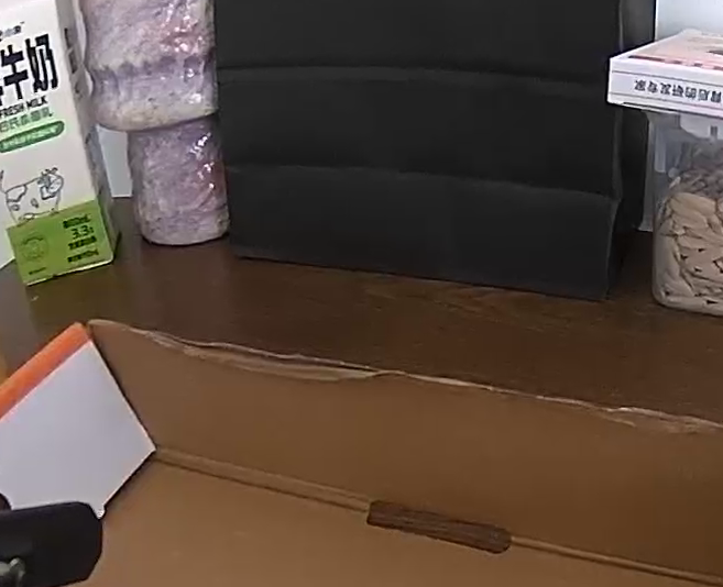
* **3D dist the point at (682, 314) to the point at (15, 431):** 0.34 metres
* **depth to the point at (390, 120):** 0.47 metres
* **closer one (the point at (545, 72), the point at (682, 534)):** the point at (682, 534)
